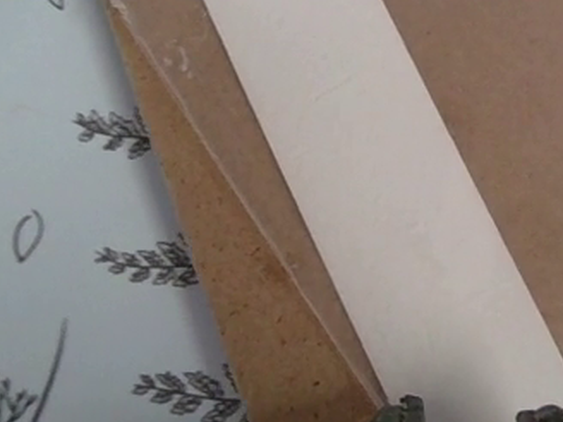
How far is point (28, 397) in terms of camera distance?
10.3 cm

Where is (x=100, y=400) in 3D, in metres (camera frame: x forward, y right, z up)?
(0.103, -0.022, -0.024)

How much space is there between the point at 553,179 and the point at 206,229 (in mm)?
53

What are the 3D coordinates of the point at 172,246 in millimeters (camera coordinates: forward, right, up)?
(108, -14, -5)

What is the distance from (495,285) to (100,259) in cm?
5.5

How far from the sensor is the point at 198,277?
0.106 metres

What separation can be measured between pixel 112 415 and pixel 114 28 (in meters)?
0.054

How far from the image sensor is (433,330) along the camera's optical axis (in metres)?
0.105

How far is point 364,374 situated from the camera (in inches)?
4.07

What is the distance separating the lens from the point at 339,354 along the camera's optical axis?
0.341 ft

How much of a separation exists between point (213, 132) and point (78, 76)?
0.068 feet

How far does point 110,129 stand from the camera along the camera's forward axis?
0.112 metres

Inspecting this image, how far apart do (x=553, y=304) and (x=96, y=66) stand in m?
0.075

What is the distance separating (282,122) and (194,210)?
0.018 m

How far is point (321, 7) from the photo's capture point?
11.7cm

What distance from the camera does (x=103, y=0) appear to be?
0.116 m

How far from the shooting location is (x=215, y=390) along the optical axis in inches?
4.07

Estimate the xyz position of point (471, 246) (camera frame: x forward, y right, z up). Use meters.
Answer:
(0.109, 0.028, -0.005)
